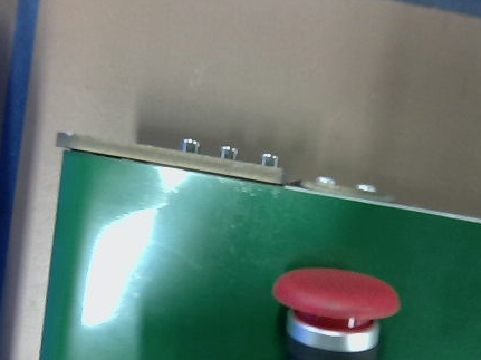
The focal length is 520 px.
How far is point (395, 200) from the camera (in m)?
0.25
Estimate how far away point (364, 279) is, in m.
0.18
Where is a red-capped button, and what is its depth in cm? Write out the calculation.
Position in the image: (337, 294)
Edges: (275, 285), (398, 305)
Apparent size = √((398 − 275)² + (305 − 285)²) = 125 px
Physical size ≈ 4.3 cm
Distance = focal length × physical size / apparent size = 520 × 4.3 / 125 = 17.9 cm
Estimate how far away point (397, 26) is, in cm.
23.7
